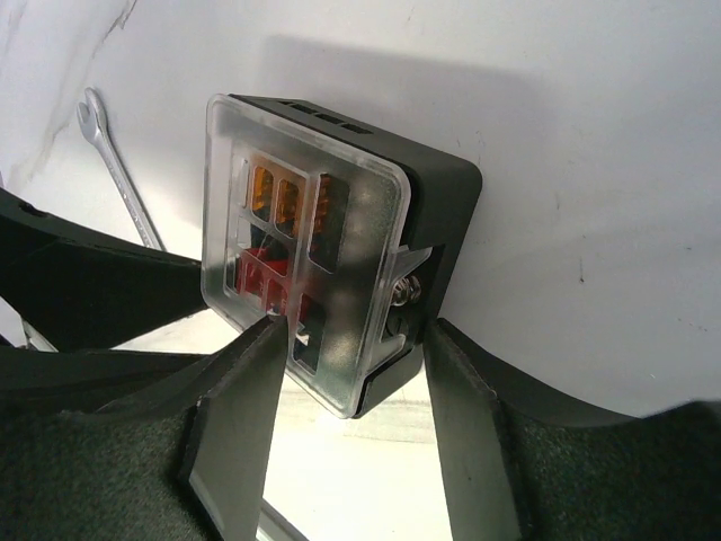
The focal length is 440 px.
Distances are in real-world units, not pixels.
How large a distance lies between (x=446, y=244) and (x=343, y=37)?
85 millimetres

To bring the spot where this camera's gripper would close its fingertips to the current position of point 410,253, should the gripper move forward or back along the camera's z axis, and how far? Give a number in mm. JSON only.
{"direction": "back", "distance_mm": 28}

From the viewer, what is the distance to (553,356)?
141mm

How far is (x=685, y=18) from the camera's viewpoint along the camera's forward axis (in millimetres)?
102

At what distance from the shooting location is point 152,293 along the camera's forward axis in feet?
0.60

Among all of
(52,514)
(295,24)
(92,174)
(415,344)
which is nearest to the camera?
(52,514)

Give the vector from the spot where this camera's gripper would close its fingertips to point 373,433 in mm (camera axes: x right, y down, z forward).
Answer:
(10, 53, 45)

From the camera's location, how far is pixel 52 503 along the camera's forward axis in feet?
0.14

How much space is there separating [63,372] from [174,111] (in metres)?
0.17

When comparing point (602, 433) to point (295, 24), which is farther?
point (295, 24)

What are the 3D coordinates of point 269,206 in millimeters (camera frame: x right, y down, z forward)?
(-30, -21, 145)

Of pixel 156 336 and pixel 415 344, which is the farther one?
pixel 156 336

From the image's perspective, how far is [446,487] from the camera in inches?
4.56

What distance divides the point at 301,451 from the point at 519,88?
20.1 centimetres

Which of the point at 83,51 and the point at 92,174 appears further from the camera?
the point at 92,174

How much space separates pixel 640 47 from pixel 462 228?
6.3 cm

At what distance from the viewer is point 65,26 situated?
0.986 ft

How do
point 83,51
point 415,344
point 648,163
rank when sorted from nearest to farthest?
point 648,163 → point 415,344 → point 83,51

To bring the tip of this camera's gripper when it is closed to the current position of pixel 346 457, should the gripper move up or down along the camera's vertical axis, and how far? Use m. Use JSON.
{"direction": "down", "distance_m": 0.071}

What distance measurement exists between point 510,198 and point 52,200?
1.405 ft

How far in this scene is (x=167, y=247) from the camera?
10.96 inches

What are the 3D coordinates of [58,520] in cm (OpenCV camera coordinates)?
(-2.9, 2.4, 4.2)

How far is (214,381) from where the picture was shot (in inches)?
3.46

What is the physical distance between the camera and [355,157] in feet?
0.38

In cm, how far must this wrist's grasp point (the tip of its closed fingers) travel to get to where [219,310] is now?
5.7

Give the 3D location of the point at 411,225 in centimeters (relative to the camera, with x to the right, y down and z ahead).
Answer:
(1.2, -1.2, 11.5)

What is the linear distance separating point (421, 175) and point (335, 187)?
1.01 inches
